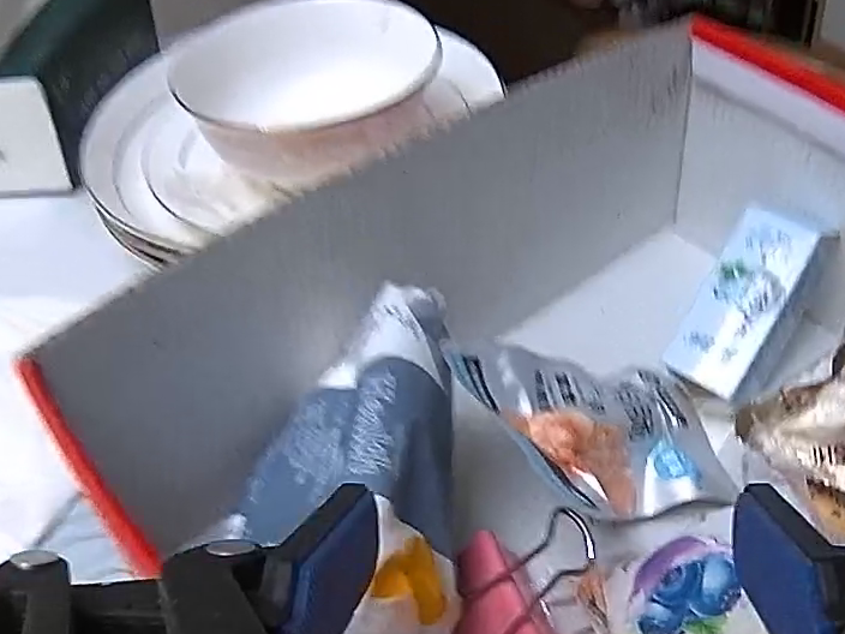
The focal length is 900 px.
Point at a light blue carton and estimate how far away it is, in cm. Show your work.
Pixel: (747, 304)
Endpoints: (703, 389), (796, 219)
Apparent size = sqrt((796 - 703)^2 + (389 - 219)^2) = 194 px
True size ≈ 7.2 cm
Distance from the camera = focal length * true size / apparent size = 900 * 7.2 / 194 = 33.4 cm
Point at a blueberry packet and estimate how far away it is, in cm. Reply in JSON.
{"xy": [688, 598], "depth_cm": 22.7}
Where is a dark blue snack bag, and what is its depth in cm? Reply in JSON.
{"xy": [358, 449], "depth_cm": 22.0}
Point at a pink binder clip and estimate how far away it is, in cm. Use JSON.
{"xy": [507, 629], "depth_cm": 24.9}
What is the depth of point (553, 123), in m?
0.324
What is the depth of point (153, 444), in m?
0.252
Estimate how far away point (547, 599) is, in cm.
26.0
